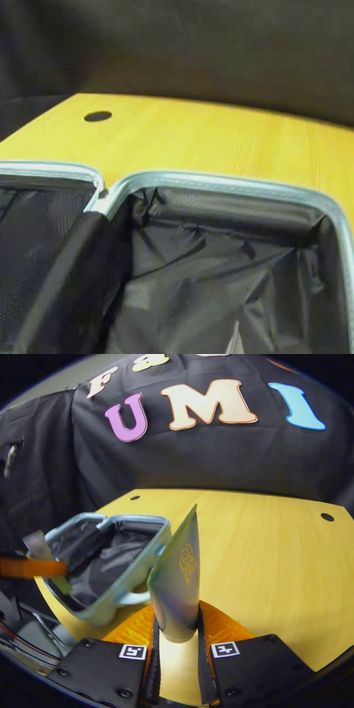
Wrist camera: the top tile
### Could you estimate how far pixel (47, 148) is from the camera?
59.7 centimetres.

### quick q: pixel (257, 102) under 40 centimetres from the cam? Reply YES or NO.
NO.

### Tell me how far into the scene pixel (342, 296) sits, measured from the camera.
22.4 centimetres.

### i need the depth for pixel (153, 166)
52.3 centimetres.

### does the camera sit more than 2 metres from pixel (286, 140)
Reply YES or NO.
NO.

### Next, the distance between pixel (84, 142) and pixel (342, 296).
50.8 centimetres.

